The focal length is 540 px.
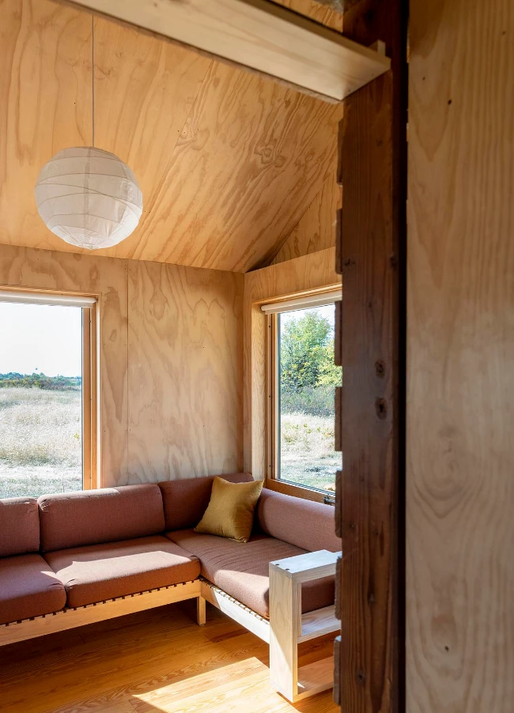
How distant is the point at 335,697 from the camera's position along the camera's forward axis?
3.12 feet

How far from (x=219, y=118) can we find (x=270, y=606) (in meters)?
2.71

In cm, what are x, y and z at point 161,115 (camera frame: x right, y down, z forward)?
(-54, -136, 304)

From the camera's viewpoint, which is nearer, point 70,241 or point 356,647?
point 356,647

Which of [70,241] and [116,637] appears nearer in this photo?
[70,241]

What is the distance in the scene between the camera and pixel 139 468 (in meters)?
3.88

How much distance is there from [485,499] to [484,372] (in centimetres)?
17

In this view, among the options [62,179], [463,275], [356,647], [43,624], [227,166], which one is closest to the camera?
[463,275]

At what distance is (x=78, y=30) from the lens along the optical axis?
8.52ft

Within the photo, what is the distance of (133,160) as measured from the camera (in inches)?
126

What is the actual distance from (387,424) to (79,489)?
3.40 meters

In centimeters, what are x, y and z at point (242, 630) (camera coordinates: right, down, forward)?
(-9, 164, 322)

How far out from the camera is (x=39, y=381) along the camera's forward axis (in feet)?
12.1

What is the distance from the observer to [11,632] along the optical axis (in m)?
2.66

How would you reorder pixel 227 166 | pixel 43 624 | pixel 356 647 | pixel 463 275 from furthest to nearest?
1. pixel 227 166
2. pixel 43 624
3. pixel 356 647
4. pixel 463 275

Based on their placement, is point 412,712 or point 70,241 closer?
point 412,712

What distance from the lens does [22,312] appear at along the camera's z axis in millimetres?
3650

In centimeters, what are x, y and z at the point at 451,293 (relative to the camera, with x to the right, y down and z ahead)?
(28, -9, 78)

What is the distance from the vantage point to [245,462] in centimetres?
432

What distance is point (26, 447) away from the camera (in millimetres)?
3635

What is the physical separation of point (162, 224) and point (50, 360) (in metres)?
1.22

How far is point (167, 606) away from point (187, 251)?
2.48 meters

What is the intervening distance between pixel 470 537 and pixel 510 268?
370 mm
